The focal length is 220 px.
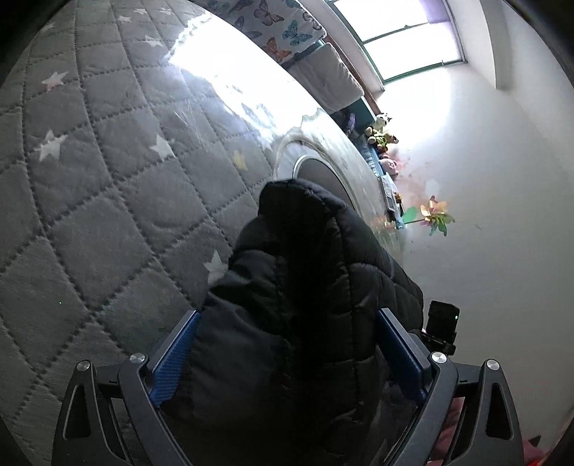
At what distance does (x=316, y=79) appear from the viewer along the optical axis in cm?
140.7

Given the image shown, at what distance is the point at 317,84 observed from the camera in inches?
57.31

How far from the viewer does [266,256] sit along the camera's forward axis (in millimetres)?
130

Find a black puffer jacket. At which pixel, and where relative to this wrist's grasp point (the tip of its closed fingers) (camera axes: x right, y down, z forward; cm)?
(305, 233), offset (1.1, -4.2, 0.3)

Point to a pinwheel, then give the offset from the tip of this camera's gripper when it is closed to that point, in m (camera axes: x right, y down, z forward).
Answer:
(434,214), offset (1.268, -0.298, 1.437)

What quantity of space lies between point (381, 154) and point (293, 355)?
8.127ft

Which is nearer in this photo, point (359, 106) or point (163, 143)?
point (163, 143)

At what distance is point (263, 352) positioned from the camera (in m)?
0.100

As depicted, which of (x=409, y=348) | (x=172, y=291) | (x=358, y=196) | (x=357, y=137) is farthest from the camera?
(x=357, y=137)

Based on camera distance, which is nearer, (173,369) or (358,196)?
(173,369)

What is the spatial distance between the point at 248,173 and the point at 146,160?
11.5cm

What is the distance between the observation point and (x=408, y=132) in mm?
2035

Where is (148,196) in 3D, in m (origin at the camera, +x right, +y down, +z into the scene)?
(-0.099, -0.035, 0.130)

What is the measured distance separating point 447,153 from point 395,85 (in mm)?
1446

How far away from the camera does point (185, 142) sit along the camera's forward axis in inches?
6.45

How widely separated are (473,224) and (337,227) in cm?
217.8

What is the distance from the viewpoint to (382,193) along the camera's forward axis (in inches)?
35.24

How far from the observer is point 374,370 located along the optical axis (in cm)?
9.6

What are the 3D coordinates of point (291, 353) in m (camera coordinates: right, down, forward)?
(0.002, 0.057, 0.105)
